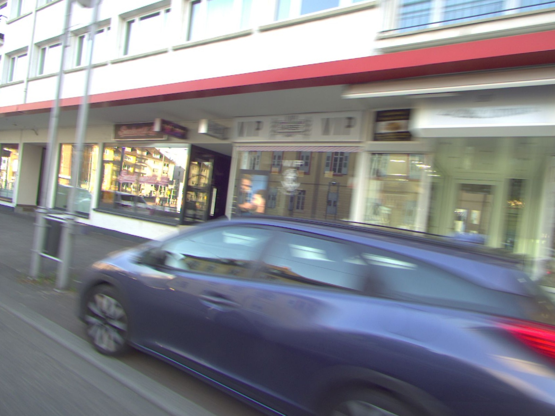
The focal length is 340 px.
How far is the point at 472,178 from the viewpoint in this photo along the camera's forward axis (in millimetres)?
7289

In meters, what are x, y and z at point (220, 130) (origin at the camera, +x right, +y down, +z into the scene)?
(-1.34, -1.75, 8.19)

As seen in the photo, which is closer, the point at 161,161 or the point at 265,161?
the point at 265,161

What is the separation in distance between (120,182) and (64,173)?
160 inches

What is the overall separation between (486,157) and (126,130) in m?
9.41

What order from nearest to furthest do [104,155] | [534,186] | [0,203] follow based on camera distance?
[534,186]
[104,155]
[0,203]

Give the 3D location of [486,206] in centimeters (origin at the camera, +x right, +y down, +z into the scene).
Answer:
(570, -3, 904)

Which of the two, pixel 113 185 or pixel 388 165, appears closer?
pixel 388 165

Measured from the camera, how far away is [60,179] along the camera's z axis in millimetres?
13158

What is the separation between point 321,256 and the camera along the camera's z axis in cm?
318

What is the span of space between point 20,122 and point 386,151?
1348cm

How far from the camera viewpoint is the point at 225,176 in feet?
48.2

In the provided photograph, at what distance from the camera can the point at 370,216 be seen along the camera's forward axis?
633 cm

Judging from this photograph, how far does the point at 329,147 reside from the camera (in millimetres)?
6705

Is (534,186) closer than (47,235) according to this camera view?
No

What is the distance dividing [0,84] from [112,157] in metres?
9.68

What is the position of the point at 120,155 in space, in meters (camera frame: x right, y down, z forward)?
(-5.01, -1.62, 11.36)

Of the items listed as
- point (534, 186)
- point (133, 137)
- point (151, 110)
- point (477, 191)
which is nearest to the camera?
point (534, 186)

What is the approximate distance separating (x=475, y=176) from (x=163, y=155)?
25.9 ft

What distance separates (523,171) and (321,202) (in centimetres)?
878

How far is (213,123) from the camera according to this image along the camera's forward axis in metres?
7.99

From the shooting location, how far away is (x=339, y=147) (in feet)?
21.6

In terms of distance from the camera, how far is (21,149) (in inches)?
699
